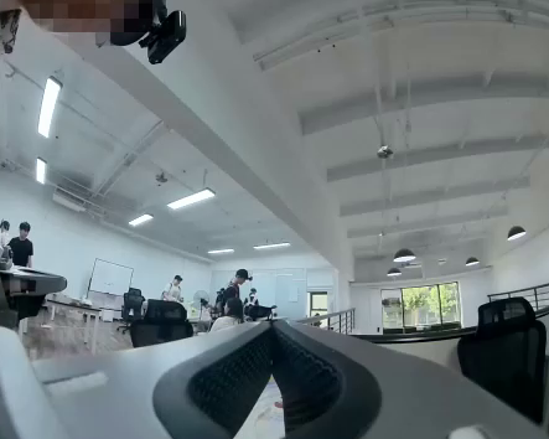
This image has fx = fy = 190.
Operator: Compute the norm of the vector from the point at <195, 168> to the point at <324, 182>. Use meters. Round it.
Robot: about 2.61 meters
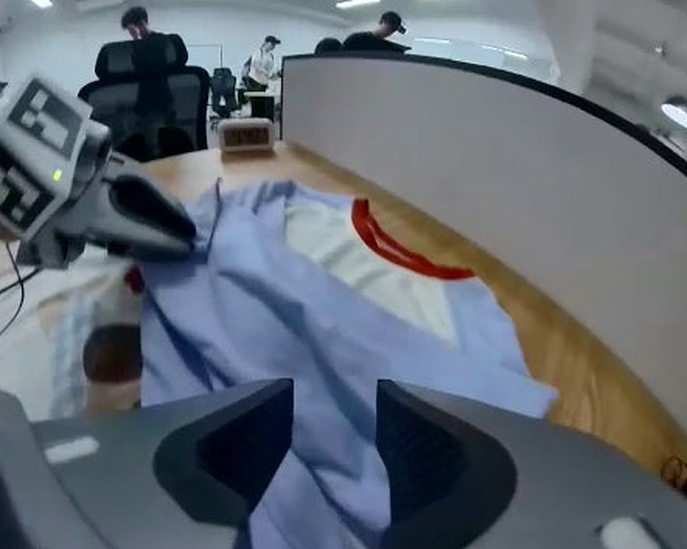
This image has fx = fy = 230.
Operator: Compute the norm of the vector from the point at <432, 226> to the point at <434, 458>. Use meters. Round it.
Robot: about 0.35 meters
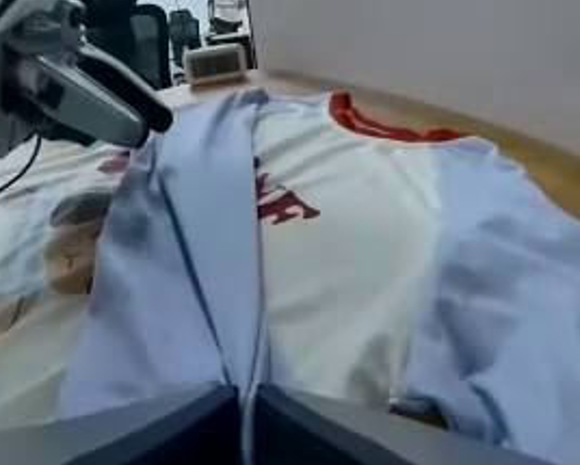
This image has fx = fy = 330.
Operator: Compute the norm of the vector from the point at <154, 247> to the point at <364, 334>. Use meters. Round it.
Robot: about 0.12 meters
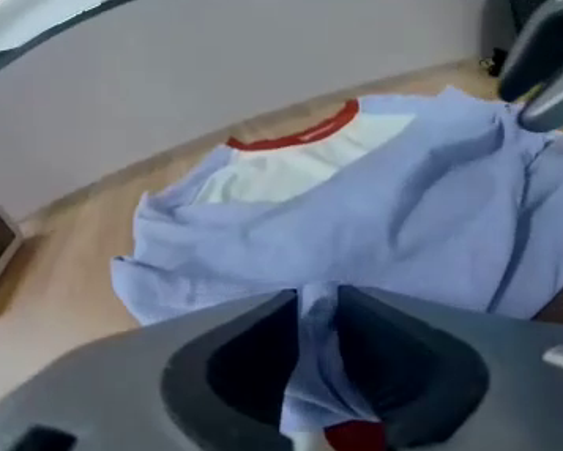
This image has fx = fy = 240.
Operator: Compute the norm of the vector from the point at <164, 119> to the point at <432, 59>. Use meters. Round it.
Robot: about 0.60 meters
